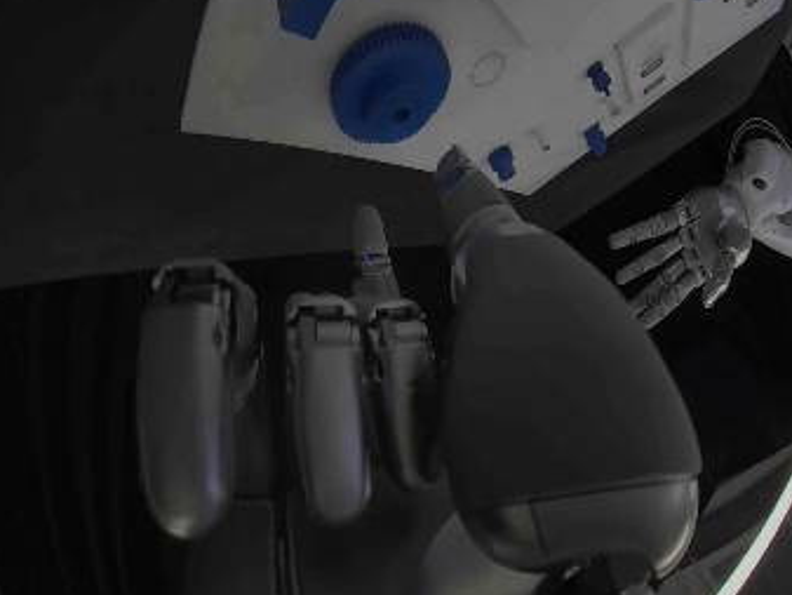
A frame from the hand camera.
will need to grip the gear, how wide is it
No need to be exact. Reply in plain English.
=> Around 57 mm, I'd say.
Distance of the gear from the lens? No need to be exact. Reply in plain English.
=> Estimated at 127 mm.
